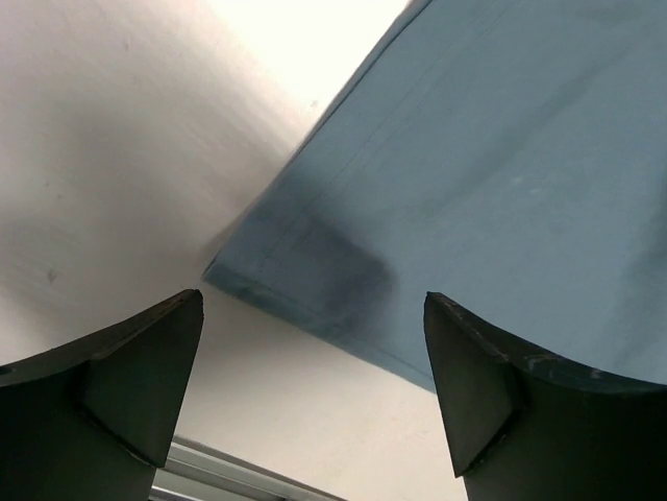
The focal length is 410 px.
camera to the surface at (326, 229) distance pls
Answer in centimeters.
15.9 cm
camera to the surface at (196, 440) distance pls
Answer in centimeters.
19.7 cm
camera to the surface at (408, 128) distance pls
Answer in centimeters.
14.7 cm
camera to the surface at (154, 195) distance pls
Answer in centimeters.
14.0 cm
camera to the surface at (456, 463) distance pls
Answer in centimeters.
11.2 cm
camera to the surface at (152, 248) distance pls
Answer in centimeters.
14.8 cm
